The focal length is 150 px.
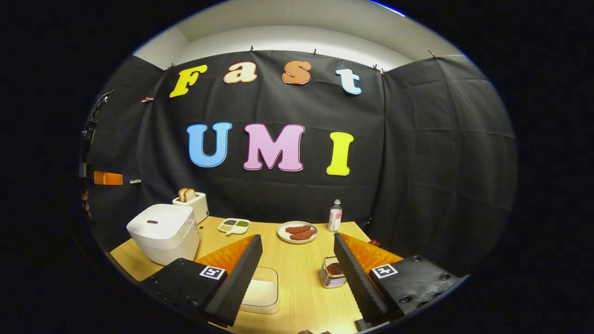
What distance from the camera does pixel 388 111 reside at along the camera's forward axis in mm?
961

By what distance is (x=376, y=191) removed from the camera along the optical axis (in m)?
1.026

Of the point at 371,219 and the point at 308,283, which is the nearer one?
the point at 308,283

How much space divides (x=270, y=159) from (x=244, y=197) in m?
0.305

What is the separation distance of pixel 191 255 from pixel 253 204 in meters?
0.539

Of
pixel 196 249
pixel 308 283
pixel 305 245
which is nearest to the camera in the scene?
pixel 308 283

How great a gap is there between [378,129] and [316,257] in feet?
3.472

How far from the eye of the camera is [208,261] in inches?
2.99

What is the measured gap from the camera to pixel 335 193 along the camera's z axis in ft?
3.100

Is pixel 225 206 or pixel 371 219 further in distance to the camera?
pixel 371 219

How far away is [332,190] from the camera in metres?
0.938

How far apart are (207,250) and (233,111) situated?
2.781 ft

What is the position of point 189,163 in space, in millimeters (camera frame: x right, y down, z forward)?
(-682, -54, 755)

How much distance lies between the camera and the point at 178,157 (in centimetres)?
73.6

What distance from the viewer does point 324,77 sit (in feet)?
2.867

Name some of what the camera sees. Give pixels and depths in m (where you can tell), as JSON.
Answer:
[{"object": "toaster", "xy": [192, 202], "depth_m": 0.594}, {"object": "wooden table", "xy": [297, 264], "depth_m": 0.445}, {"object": "cooker", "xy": [162, 231]}, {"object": "wire chopstick holder", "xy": [330, 277]}, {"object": "divided grain tray", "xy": [234, 226], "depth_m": 0.675}, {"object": "small bottle", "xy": [335, 215], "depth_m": 0.691}]

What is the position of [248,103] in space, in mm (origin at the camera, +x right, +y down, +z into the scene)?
(-298, -463, 779)

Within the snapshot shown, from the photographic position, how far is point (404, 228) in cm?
70.6
